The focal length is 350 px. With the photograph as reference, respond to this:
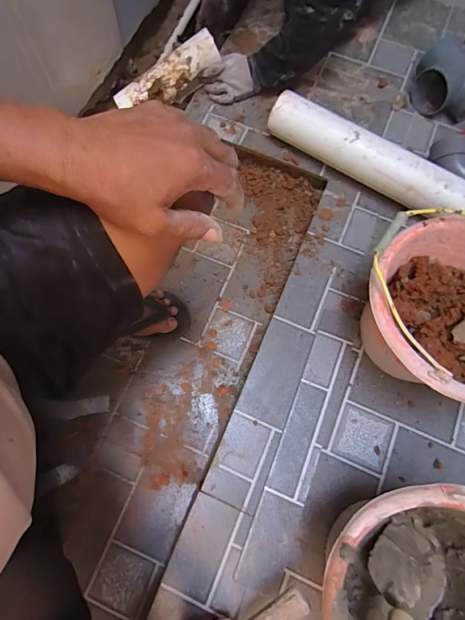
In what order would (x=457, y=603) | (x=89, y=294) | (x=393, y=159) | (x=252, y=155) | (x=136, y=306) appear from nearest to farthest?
1. (x=89, y=294)
2. (x=136, y=306)
3. (x=457, y=603)
4. (x=393, y=159)
5. (x=252, y=155)

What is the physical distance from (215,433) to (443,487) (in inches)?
15.35

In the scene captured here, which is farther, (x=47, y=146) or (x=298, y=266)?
(x=298, y=266)

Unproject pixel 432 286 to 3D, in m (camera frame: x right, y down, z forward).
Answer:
(0.335, -0.038, 0.629)

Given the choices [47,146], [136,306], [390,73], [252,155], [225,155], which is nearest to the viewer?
[47,146]

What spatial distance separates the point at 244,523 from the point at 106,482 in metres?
0.277

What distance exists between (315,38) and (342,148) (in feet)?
0.758

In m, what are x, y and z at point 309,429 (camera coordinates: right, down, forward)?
(0.134, 0.215, 0.642)

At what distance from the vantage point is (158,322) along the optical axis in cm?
72.3

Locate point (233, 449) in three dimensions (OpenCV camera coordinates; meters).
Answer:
(-0.001, 0.251, 0.632)

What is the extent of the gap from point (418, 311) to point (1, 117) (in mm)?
631

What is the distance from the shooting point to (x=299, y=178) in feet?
2.854

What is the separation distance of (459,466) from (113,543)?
0.645m

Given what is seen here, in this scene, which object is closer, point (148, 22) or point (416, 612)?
point (416, 612)

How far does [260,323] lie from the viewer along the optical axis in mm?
791

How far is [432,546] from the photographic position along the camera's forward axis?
59.1 centimetres

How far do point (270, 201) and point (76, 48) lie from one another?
0.641 m

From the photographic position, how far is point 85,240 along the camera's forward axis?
0.301 metres

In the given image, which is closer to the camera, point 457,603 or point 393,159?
point 457,603

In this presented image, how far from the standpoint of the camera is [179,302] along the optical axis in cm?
78.0

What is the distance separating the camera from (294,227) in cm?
86.2

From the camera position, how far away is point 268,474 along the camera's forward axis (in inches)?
24.46

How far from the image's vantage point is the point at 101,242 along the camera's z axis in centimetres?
30.5
